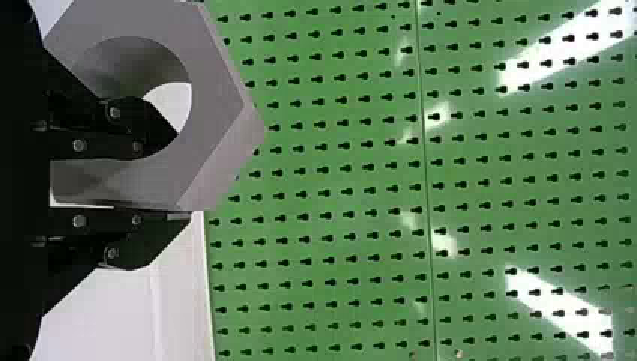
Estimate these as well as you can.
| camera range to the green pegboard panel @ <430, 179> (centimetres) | 69.7 |
